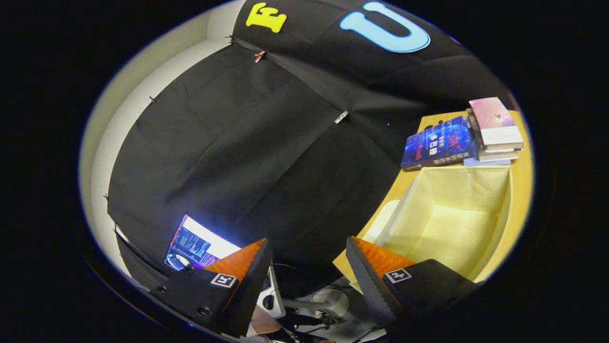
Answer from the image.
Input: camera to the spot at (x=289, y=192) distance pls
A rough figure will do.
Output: Close to 841 mm.
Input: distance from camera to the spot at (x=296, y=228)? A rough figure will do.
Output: I'd say 858 mm.
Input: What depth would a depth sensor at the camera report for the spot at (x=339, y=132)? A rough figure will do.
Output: That's 899 mm.
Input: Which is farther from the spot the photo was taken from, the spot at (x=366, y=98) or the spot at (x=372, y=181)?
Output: I think the spot at (x=372, y=181).
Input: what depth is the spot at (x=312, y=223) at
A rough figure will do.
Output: Roughly 879 mm.
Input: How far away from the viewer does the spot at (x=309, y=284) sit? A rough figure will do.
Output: Approximately 894 mm.
